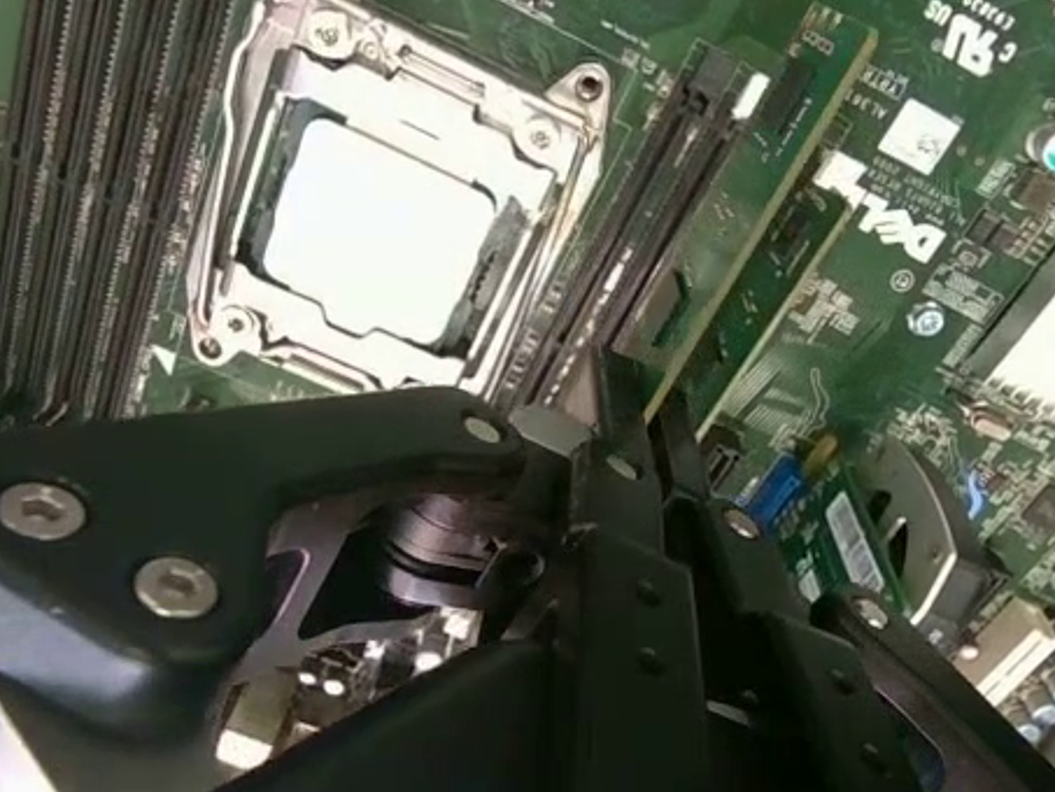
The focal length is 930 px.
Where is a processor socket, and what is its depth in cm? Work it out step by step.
Position in the image: (399, 194)
Edges: (225, 125), (553, 271)
Apparent span = √((553 - 225)² + (271 - 125)²) = 359 px
True span ≈ 7.6 cm
Distance from the camera = focal length × true span / apparent span = 930 × 7.6 / 359 = 19.7 cm
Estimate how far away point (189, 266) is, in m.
0.213
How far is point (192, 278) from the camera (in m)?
0.215
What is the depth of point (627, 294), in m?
0.212
